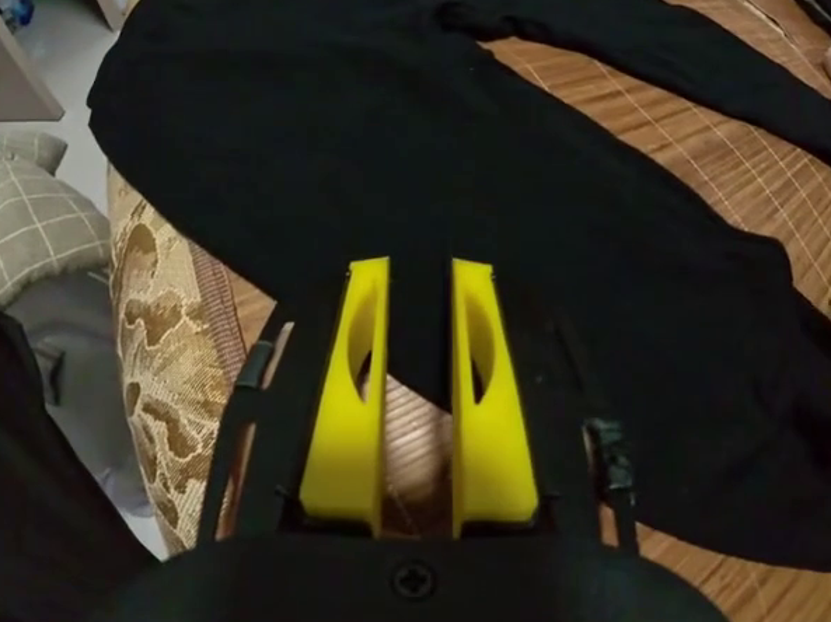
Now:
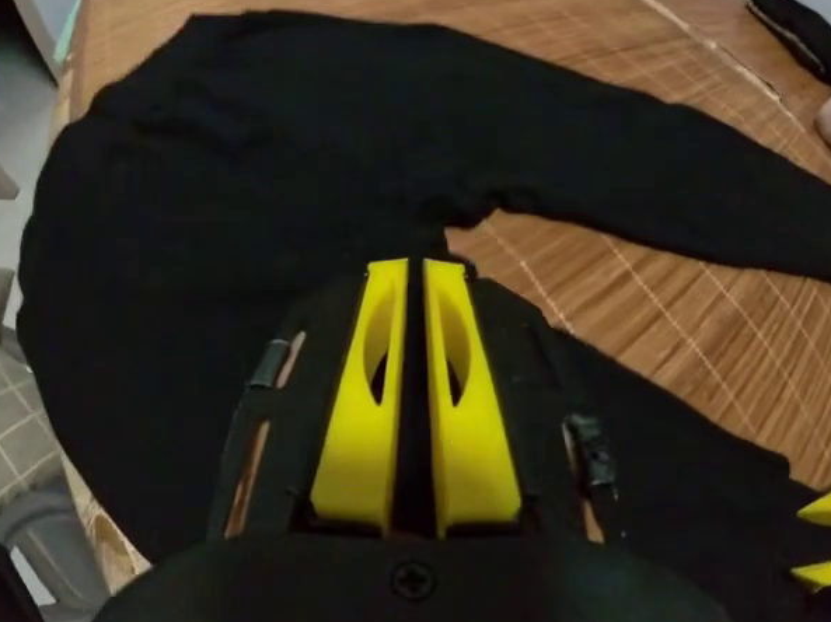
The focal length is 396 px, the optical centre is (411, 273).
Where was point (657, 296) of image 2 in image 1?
[647, 112]
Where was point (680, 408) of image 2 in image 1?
[671, 183]
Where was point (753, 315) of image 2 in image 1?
[739, 149]
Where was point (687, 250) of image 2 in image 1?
[675, 88]
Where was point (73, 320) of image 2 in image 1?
[155, 87]
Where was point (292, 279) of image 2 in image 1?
[347, 49]
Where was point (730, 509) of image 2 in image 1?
[728, 273]
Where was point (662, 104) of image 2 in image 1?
[663, 3]
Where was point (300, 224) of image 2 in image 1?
[356, 24]
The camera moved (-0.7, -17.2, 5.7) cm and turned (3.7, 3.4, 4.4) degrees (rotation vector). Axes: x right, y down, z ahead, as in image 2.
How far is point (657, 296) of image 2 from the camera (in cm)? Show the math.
In image 1: (647, 112)
Lens distortion: too large to triangulate
Estimated depth ≈ 29.3 cm
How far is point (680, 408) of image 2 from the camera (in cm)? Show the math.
In image 1: (671, 183)
Lens distortion: too large to triangulate
Estimated depth ≈ 23.8 cm
